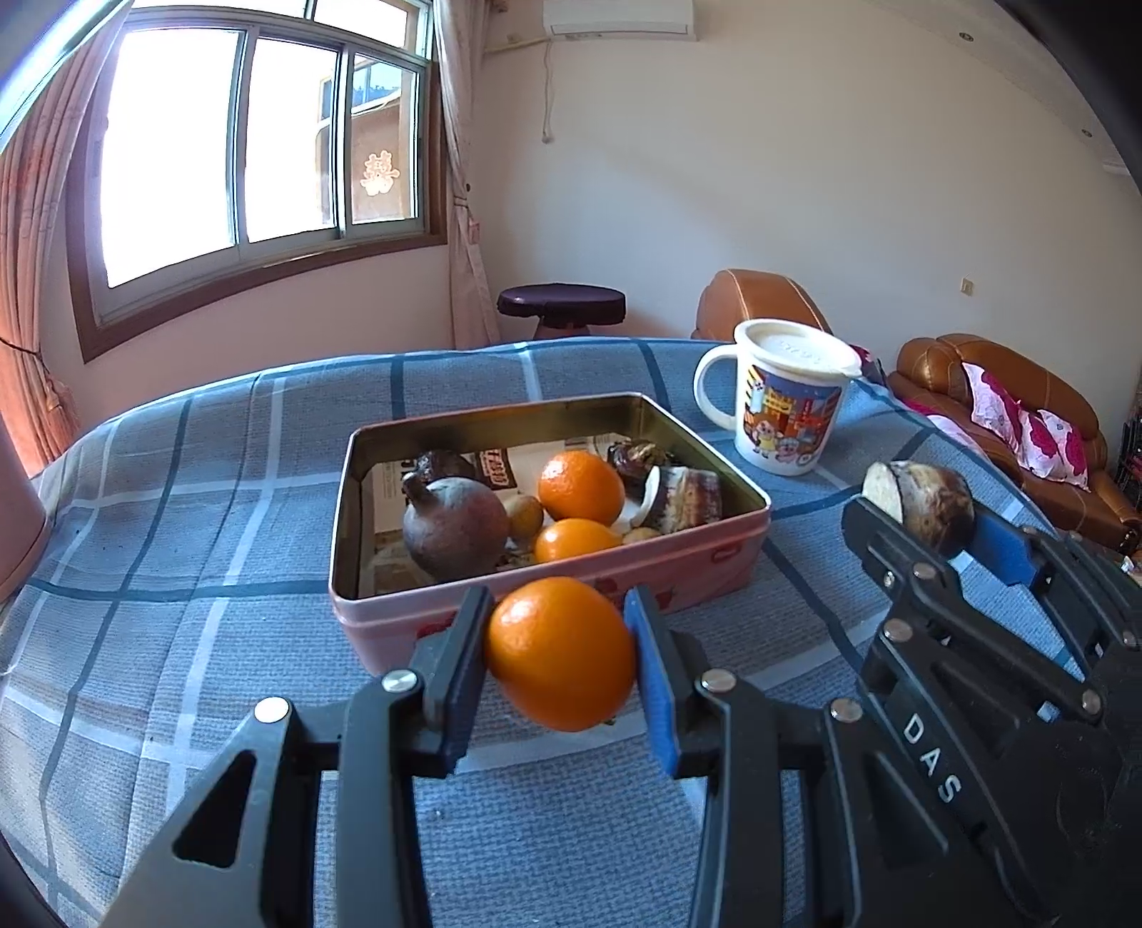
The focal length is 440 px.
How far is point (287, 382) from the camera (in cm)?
30.4
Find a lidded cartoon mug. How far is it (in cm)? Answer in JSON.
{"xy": [785, 397], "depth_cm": 26.4}
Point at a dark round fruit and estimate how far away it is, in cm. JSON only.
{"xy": [452, 528], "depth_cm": 18.6}
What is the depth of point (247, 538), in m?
0.228
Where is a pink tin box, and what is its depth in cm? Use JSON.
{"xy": [702, 578], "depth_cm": 19.2}
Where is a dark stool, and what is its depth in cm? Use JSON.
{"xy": [561, 304], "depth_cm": 179.5}
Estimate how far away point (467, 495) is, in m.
0.194
